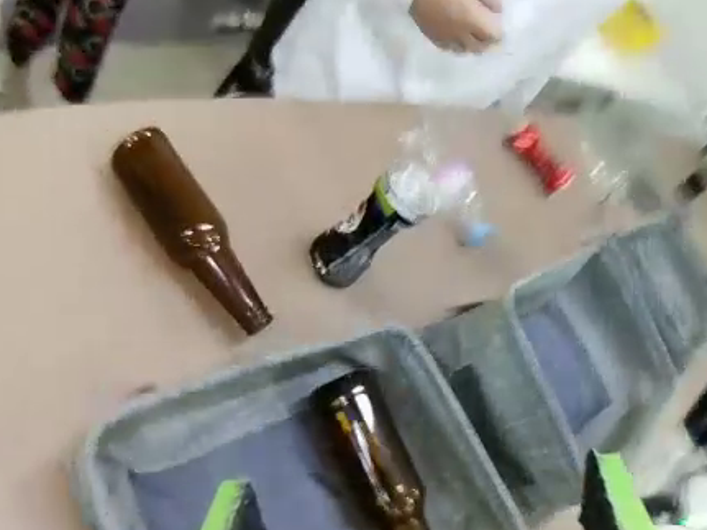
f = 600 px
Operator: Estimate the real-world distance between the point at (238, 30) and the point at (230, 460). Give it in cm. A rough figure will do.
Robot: 203 cm
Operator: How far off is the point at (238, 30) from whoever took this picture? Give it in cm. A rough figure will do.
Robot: 213 cm
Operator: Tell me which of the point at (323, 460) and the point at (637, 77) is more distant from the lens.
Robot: The point at (637, 77)
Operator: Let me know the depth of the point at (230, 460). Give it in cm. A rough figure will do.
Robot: 42 cm
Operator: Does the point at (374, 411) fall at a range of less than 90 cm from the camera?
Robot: Yes
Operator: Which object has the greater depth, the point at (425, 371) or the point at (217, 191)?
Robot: The point at (217, 191)
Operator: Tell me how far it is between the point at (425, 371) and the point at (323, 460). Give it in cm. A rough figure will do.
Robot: 11 cm
